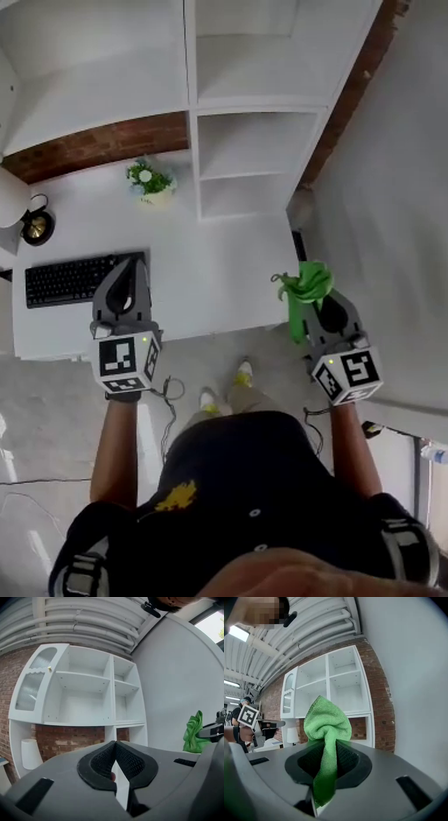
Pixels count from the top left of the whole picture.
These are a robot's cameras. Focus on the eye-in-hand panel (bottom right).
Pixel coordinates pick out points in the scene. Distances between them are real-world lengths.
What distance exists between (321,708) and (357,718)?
678 millimetres

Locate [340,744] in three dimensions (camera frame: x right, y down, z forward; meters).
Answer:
(0.007, 0.050, 0.088)

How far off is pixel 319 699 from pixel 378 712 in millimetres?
745

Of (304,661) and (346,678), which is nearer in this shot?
(346,678)

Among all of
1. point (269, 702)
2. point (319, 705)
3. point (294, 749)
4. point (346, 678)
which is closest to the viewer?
point (294, 749)

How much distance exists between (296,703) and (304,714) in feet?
0.579

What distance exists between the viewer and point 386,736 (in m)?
0.605

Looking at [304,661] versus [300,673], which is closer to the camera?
[300,673]

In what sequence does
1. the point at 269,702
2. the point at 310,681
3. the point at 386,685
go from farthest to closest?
the point at 269,702 → the point at 310,681 → the point at 386,685

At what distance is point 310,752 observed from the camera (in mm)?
67

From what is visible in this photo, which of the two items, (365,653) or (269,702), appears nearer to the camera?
(365,653)

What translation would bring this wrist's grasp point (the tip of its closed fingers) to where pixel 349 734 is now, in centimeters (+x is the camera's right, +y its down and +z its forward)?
(4.0, -0.4, 0.7)

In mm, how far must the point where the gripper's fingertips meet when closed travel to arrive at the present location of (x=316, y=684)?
624

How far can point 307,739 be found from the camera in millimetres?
904

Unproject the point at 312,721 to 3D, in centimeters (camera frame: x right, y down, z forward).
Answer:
(-3.6, 2.0, 9.9)

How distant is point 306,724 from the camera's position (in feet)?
0.325

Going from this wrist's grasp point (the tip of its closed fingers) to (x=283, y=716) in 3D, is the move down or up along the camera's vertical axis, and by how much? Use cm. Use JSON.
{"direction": "down", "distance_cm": 4.3}

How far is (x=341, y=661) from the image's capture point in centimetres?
69.5

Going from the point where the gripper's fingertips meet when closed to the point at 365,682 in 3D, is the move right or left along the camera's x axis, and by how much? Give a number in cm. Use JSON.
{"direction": "right", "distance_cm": 23.2}

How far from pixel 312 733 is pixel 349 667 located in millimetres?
877

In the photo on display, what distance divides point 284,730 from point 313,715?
0.921 meters

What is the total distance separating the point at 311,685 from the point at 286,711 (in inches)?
17.26

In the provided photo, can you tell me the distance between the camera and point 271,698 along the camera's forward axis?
150.4cm

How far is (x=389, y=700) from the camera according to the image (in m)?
0.635

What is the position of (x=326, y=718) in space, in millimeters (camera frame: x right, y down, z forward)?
(-15, 15, 102)

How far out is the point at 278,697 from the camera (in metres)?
1.320

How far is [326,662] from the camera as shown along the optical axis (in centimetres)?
56.3
